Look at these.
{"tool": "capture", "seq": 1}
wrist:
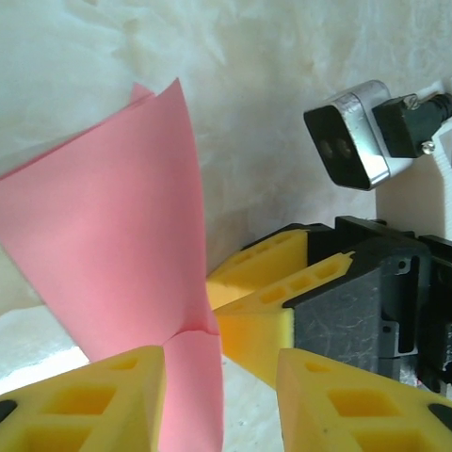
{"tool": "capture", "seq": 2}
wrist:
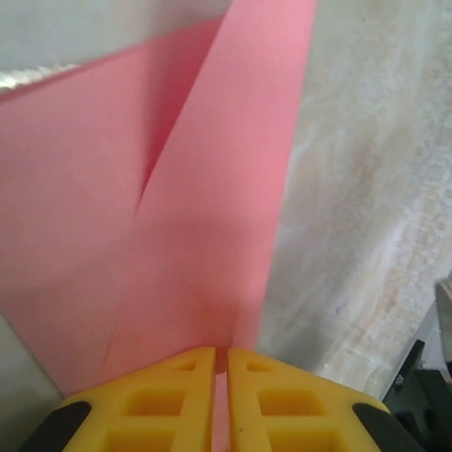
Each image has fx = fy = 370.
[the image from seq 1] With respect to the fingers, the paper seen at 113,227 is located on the left.
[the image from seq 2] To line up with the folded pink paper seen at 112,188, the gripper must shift left.
